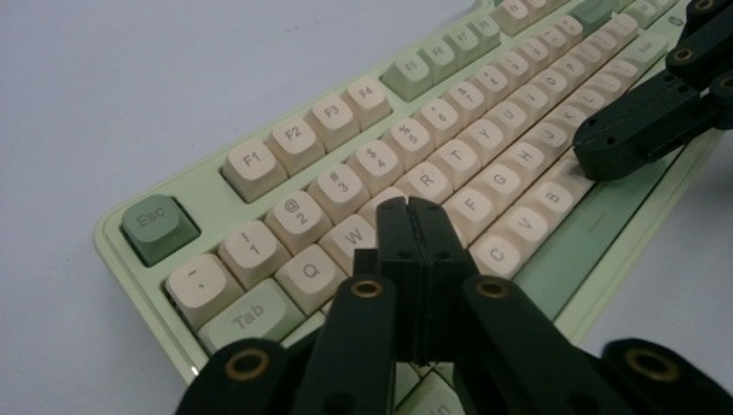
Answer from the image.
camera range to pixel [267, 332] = 11.0 cm
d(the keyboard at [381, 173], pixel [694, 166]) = 15.2 cm
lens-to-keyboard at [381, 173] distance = 14.3 cm
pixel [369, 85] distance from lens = 16.3 cm
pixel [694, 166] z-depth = 17.5 cm
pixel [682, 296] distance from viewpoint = 16.1 cm
